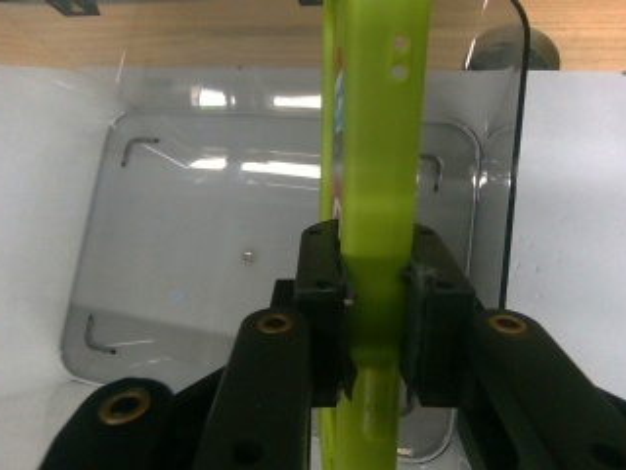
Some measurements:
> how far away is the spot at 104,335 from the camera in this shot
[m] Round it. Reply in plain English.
About 0.25m from the camera.
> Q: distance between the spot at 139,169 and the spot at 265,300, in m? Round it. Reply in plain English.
Close to 0.11m.
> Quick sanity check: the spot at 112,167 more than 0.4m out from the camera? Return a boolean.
false
